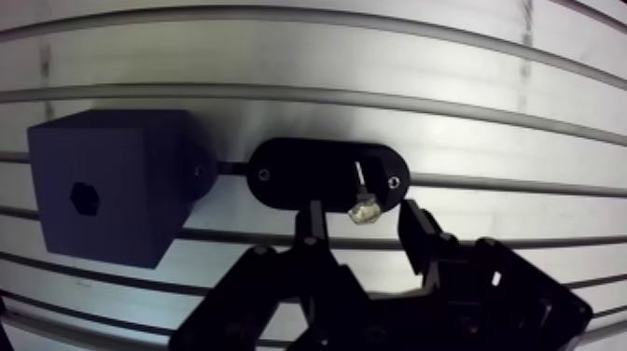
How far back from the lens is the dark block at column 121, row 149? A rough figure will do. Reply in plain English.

Relative to the camera, the dark block at column 121, row 149 sits at a depth of 6 in.

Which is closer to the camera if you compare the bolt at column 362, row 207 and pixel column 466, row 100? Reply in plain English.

The bolt at column 362, row 207 and pixel column 466, row 100 differ in depth, and the closer of them is the bolt at column 362, row 207.

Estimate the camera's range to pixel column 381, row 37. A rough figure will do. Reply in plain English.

Pixel column 381, row 37 has a depth from the camera of 8 in.

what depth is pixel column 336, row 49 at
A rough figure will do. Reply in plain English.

From the lens, pixel column 336, row 49 is about 8 in away.

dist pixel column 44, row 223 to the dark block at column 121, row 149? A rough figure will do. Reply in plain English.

The segment joining pixel column 44, row 223 and the dark block at column 121, row 149 has a length of 3 in.

